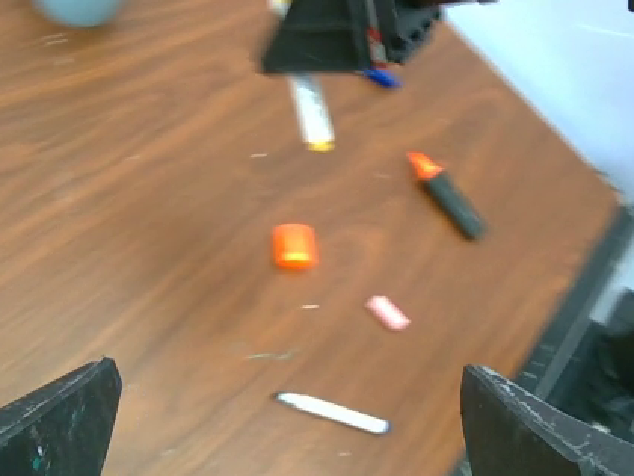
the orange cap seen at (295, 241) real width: 33 millimetres
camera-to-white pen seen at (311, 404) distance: 408 millimetres
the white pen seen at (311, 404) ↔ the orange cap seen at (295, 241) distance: 125 millimetres
